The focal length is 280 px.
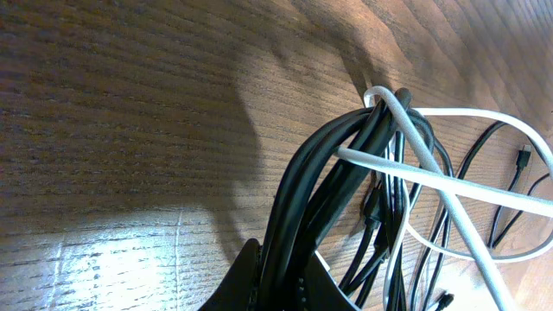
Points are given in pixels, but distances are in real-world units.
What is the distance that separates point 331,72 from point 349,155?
5.4 cm

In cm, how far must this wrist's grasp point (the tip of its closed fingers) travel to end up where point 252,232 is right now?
2.9

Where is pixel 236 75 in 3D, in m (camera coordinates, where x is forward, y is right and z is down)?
(0.096, -0.014, -0.027)

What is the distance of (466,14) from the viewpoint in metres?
0.175

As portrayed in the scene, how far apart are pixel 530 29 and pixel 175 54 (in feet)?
1.047

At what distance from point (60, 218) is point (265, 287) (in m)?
0.060

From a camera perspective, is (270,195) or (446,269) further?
(446,269)

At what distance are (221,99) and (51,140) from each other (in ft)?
0.158

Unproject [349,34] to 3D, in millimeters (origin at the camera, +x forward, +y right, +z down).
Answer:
(121, 31, -53)

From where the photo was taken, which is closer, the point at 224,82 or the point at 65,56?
the point at 65,56

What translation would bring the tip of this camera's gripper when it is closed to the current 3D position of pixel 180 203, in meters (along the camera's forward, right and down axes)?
(0.002, -0.033, -0.017)

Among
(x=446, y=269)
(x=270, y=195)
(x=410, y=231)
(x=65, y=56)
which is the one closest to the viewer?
(x=65, y=56)

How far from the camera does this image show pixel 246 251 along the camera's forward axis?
0.268 feet

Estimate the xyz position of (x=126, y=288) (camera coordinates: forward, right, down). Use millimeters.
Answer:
(95, -52, 45)

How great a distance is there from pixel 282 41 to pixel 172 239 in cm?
8.2

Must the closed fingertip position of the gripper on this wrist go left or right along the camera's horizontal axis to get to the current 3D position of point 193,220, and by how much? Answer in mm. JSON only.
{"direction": "left", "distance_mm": 30}

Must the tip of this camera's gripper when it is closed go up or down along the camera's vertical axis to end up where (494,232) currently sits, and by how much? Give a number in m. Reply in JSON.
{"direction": "down", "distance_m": 0.080}

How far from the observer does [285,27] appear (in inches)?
4.00

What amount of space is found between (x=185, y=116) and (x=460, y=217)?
0.087 meters

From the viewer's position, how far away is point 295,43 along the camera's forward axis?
4.18 inches

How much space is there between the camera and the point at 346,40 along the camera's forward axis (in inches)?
4.77

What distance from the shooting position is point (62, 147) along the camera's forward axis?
7.3 centimetres

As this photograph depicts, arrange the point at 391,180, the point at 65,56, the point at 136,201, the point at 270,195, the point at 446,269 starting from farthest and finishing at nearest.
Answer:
the point at 446,269 > the point at 391,180 > the point at 270,195 > the point at 136,201 > the point at 65,56

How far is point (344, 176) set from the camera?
0.271ft

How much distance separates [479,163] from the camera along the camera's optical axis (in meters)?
0.279

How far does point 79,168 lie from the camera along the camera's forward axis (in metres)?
0.076

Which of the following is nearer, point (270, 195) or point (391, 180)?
point (270, 195)
